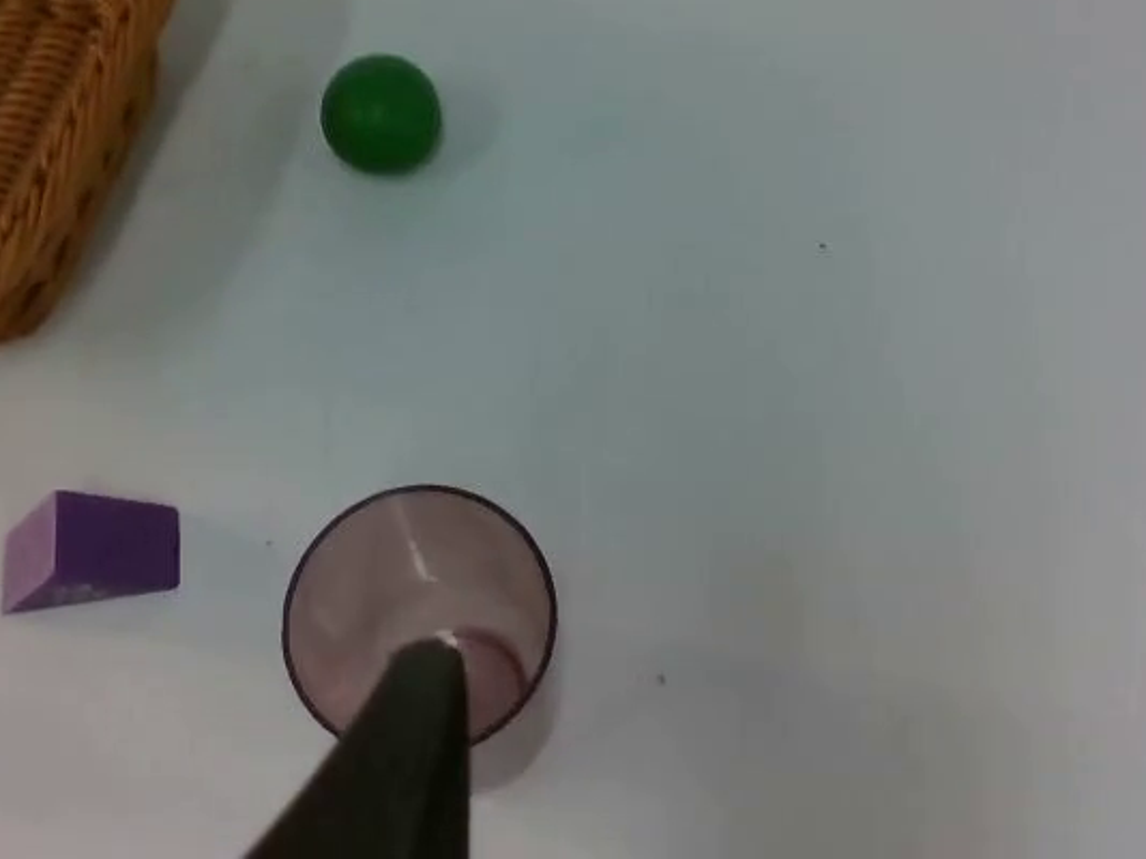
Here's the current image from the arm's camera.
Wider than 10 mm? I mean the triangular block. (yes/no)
yes
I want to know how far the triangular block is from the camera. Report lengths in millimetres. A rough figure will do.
419 mm
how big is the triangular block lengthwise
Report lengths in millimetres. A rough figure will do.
58 mm
